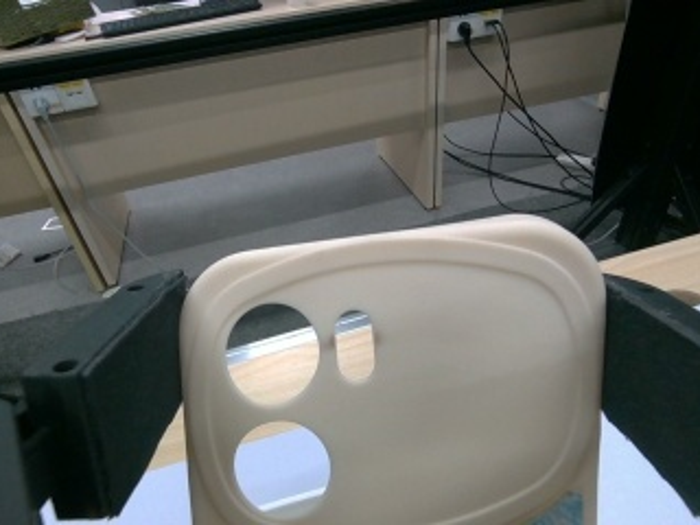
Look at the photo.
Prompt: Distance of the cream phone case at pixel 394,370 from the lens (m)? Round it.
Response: 0.1 m.

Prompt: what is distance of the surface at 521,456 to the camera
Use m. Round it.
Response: 0.1 m.

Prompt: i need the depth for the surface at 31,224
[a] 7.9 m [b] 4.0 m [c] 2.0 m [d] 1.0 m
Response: c

